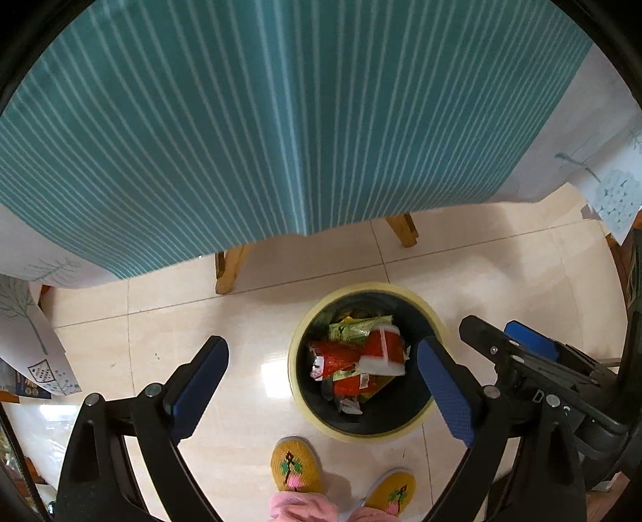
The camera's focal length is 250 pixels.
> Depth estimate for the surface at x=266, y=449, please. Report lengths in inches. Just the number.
18.8
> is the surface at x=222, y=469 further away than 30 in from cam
No.
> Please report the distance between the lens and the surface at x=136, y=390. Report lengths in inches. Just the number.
20.2
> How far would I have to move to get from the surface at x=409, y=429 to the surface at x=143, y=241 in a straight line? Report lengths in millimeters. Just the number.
367
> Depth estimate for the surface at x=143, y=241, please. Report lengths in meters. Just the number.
0.089
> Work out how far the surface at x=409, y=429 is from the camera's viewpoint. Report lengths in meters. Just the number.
0.281
